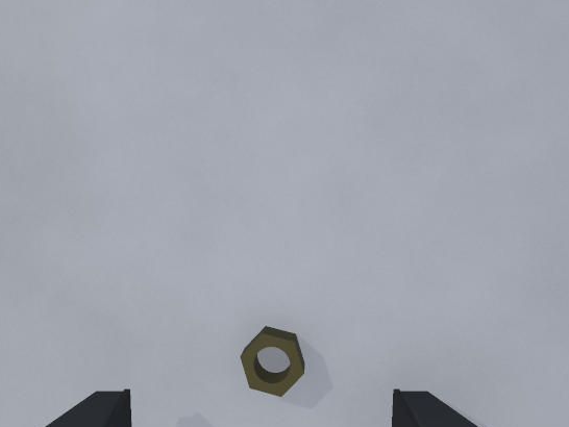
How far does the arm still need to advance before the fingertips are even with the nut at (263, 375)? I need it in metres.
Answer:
0.007 m
